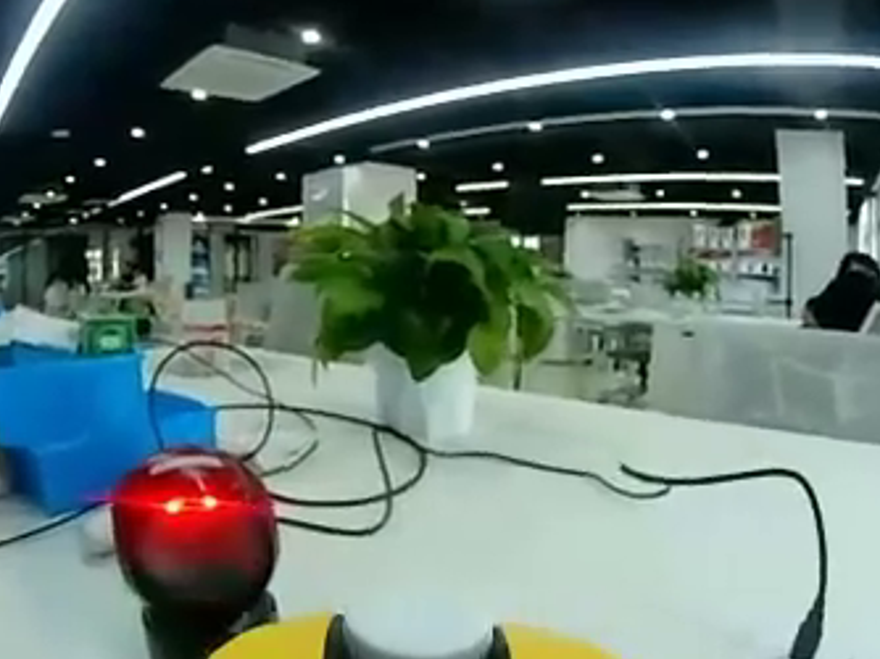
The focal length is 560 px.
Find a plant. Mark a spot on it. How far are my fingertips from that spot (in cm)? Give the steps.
Where the fingertips would meet: pixel (481, 579), depth ≈ 12.8 cm
Plant: pixel (425, 283), depth ≈ 64.7 cm
Forward = object depth − fingertip depth = 64.7 − 12.8 = 51.9 cm
Right of the fingertips ≈ -2.2 cm
Down from the fingertips ≈ -13.6 cm
Distance = √(forward² + right² + down²) = √(51.9² + (-2.2)² + (-13.6)²) = 53.7 cm
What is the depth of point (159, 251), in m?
4.841
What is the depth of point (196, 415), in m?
0.547
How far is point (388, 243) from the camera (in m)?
0.657
